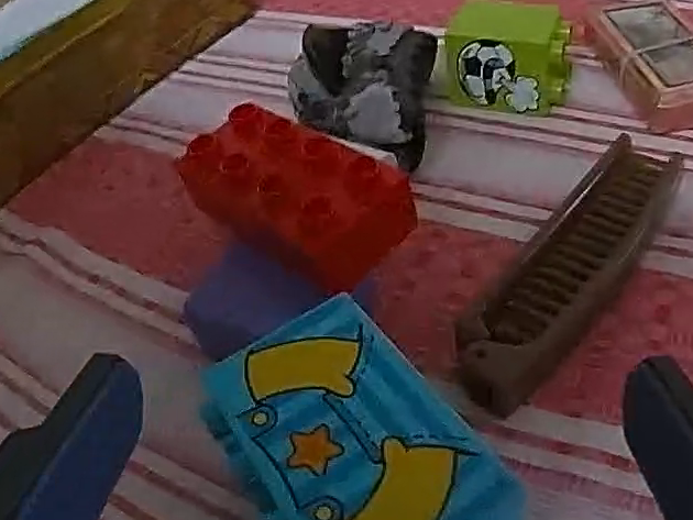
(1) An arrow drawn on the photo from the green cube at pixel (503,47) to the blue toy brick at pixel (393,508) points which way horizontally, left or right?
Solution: left
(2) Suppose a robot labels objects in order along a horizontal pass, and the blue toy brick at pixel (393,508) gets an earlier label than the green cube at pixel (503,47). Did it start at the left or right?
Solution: left
